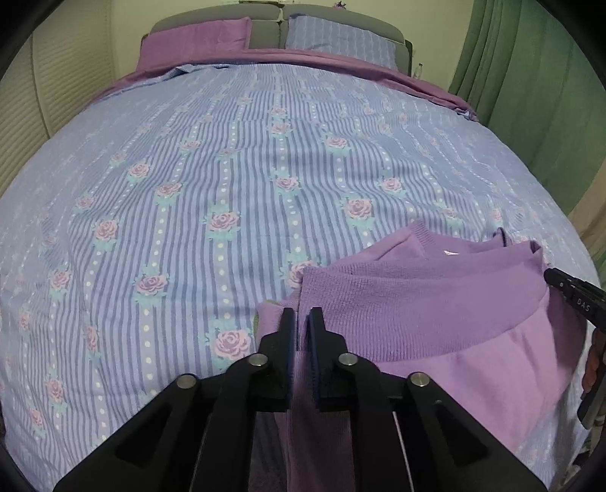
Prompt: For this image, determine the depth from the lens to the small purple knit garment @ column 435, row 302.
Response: It's roughly 13.7 cm from the lens.

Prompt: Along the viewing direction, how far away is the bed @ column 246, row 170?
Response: Roughly 19.2 cm from the viewpoint.

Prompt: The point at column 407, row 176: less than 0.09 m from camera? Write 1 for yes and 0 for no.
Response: 0

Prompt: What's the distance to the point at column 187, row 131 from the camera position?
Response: It's roughly 23.6 cm from the lens.

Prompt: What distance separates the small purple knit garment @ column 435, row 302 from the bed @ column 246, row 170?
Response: About 18.4 cm, straight-line.

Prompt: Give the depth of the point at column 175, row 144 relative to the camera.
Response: The depth is 21.8 cm.

